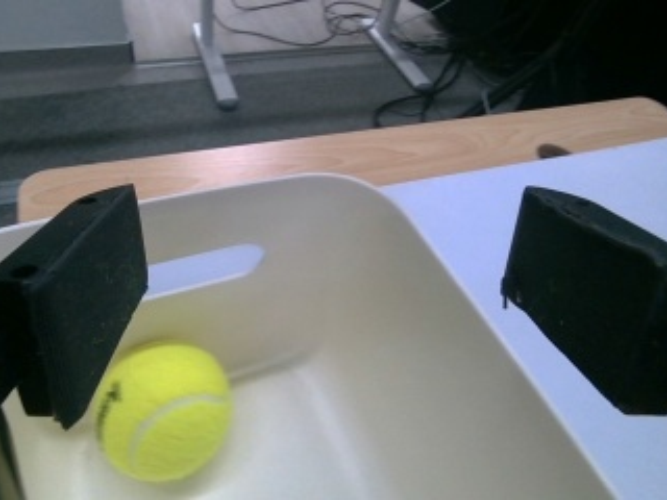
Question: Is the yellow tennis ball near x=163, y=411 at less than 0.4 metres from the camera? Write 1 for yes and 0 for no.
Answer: 1

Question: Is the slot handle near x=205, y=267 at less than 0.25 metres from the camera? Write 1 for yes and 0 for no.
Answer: 0

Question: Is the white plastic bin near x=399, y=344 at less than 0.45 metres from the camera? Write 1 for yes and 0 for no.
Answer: 1

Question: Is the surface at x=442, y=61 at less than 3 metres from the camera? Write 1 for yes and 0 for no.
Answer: 1

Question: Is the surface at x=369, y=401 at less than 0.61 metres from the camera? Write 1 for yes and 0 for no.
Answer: 1

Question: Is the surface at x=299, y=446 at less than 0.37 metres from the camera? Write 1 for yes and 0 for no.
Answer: 1

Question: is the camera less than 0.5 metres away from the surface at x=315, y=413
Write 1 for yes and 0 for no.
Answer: 1

